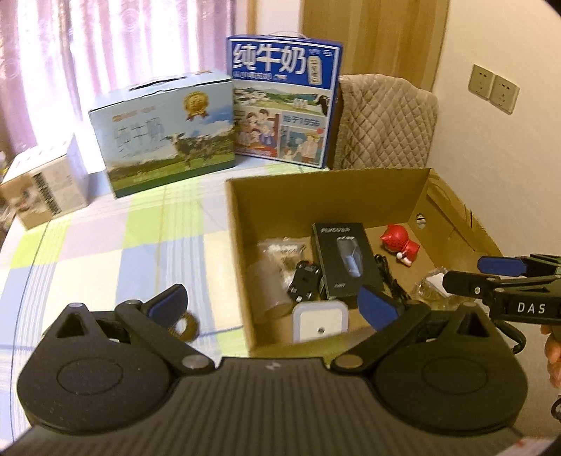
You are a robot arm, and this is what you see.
1. the depth at the spot at pixel (400, 275)?
381mm
2. the depth at the spot at pixel (353, 154)?
678mm
3. Find the distance between the spot at pixel (148, 137) and the camera.
428mm
4. Relative to the spot at pixel (153, 392), how far back does the spot at pixel (389, 65) sit?
544mm
